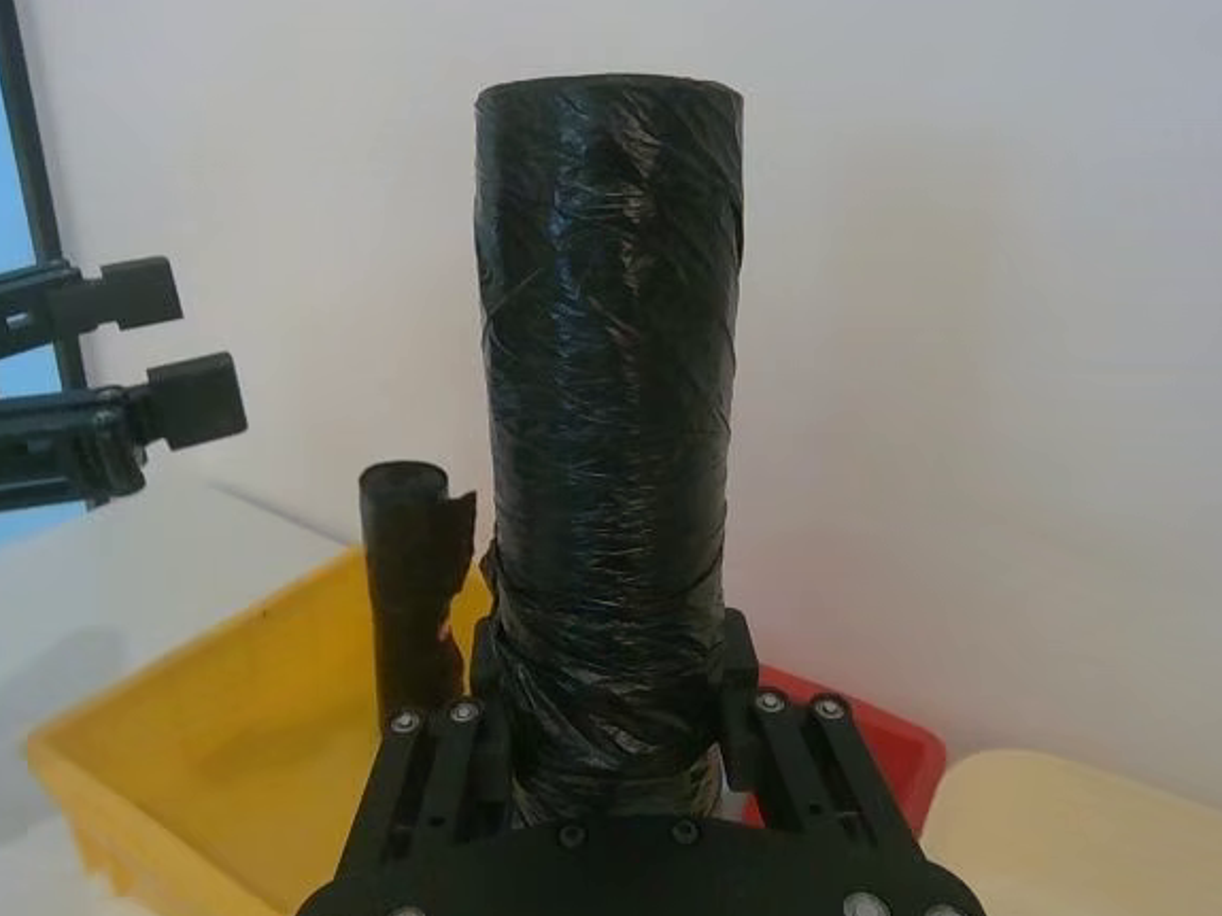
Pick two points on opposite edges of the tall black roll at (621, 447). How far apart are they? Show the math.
Actual size: about 3.9 cm
Opposite edges: (494, 447), (725, 447)
Size in the image = 725 - 494 = 231 px
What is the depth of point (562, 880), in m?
0.107
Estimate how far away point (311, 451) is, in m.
0.696
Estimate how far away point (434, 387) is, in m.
0.589
